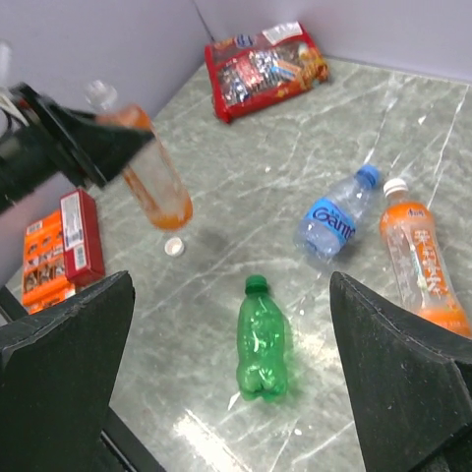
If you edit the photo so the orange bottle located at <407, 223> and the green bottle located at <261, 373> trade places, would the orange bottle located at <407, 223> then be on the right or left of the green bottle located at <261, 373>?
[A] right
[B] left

[B] left

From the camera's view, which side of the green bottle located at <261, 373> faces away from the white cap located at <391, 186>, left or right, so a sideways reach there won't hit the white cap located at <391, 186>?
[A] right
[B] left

[B] left

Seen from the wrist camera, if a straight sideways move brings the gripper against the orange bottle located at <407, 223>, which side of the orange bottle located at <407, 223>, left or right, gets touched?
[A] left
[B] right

[A] left

